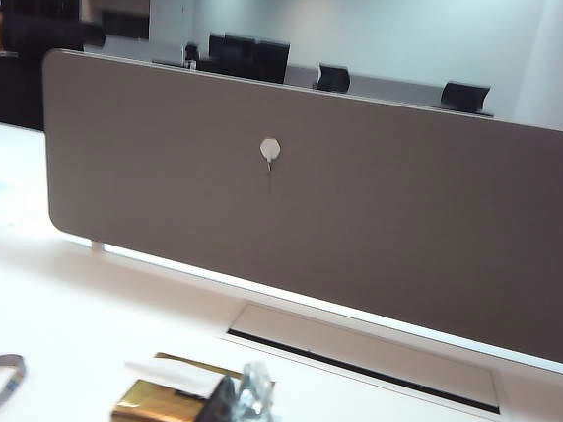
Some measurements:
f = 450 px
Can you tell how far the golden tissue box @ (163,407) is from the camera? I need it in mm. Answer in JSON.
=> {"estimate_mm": 417}
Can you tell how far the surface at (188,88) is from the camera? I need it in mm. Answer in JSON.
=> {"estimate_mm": 680}
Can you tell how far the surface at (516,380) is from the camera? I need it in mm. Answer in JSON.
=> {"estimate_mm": 641}
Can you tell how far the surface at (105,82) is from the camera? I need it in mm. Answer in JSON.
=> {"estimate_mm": 717}
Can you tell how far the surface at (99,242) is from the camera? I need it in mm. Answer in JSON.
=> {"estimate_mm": 826}
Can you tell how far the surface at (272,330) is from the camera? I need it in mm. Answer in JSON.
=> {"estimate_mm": 675}
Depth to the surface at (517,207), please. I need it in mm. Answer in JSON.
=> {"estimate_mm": 599}
